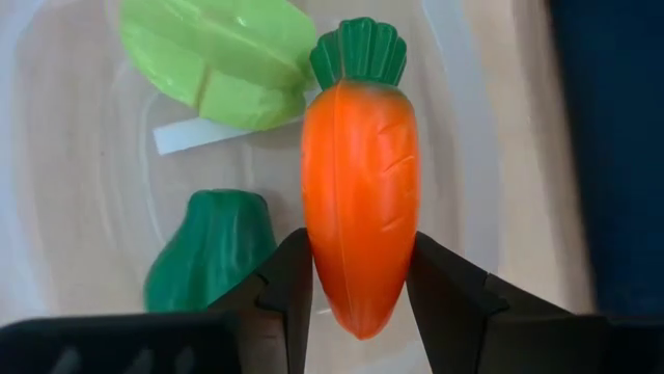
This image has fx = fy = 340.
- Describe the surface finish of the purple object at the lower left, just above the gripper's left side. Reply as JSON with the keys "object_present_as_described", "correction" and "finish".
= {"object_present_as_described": false, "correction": "The object at the lower left is dark green, not purple.", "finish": "smooth and slightly shiny"}
- how far away is the point at (285, 346) from the camera in this shot
I need it in inches. Leave out the unit.
= 2.5
- Let me know the depth of the tub seen at (73, 187). I need it in inches. Leave out the unit.
= 6.1
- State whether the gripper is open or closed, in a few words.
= Partly open, fingers apart around an object
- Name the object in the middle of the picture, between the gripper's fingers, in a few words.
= An orange toy carrot
